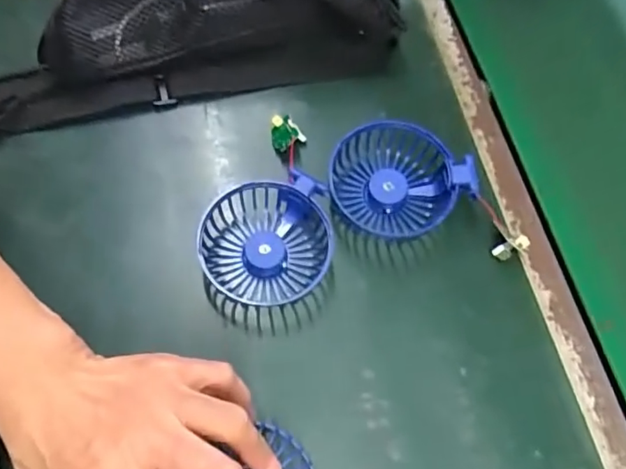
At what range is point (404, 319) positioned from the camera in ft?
1.21

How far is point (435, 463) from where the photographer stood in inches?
13.12

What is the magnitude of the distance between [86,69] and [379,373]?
0.32 m

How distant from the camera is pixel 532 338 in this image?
370mm

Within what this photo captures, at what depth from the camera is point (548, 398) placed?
1.154 feet

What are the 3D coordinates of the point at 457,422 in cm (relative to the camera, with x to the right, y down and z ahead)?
(9.1, 11.9, 34.5)

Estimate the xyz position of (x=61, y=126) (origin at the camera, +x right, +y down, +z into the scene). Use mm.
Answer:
(-201, -86, 410)

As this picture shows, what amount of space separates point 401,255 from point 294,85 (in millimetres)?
168

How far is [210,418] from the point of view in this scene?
261 mm

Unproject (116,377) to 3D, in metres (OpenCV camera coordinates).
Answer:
(-0.105, 0.076, 0.275)

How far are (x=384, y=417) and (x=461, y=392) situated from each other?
0.05 metres

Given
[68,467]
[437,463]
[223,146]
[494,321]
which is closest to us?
[68,467]

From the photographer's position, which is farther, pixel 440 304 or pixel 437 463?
pixel 440 304

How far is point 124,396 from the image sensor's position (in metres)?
0.27

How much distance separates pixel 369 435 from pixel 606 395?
0.16m

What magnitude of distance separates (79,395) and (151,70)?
26.5 cm

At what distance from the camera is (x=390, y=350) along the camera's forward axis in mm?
361

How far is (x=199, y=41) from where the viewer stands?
0.42 meters

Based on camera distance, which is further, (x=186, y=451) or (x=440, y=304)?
(x=440, y=304)

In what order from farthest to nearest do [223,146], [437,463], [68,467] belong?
[223,146], [437,463], [68,467]

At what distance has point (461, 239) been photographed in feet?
1.28

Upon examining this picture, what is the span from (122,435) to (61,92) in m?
0.29

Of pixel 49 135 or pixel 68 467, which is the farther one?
pixel 49 135
